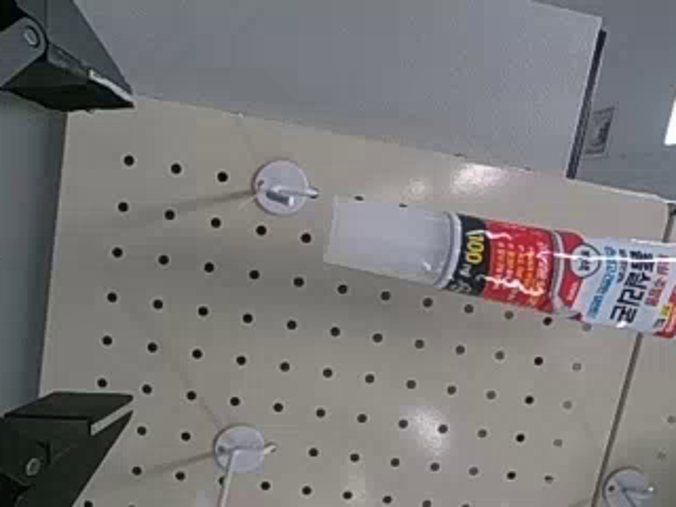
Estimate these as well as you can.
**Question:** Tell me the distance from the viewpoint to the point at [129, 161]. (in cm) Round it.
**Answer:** Roughly 29 cm.

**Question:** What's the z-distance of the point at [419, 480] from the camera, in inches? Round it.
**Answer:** 13 in or so.

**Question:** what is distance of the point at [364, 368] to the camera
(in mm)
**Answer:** Somewhere near 310 mm.

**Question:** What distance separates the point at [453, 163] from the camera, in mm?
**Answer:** Roughly 301 mm.

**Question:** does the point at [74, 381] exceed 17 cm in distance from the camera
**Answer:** Yes

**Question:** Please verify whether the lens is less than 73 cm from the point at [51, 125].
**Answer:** Yes

